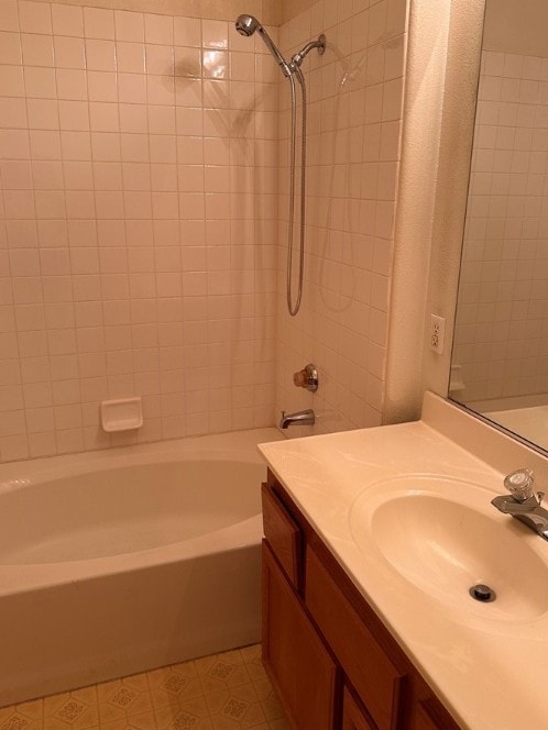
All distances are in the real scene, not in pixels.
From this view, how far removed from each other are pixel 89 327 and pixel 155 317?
0.83ft

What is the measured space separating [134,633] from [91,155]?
1.61 m

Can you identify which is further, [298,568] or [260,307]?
[260,307]

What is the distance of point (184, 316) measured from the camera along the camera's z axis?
7.63ft

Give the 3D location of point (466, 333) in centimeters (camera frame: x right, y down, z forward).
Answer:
(50, -8, 146)

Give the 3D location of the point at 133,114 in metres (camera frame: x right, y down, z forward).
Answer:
(-0.50, -0.90, 2.04)

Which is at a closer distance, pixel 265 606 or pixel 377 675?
pixel 377 675

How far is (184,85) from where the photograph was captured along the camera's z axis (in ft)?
6.78

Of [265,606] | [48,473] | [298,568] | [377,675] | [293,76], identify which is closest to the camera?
[377,675]

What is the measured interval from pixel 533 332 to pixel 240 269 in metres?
1.32

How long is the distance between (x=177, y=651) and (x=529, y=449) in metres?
1.30

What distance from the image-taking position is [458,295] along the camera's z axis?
1.46 m

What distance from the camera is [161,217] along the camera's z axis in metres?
2.18

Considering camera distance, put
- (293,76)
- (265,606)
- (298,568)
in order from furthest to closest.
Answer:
(293,76), (265,606), (298,568)

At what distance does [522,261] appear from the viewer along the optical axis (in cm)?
129

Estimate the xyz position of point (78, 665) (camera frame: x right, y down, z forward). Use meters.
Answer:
(-0.59, 0.91, 1.78)

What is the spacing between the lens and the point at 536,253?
1.25 metres

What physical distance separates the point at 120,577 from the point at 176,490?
675mm

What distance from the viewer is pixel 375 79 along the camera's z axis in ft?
4.92

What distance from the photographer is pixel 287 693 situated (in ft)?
4.81

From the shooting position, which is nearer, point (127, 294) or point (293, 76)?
point (293, 76)

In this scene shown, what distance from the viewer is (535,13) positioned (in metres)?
1.17

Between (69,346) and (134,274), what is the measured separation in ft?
1.23
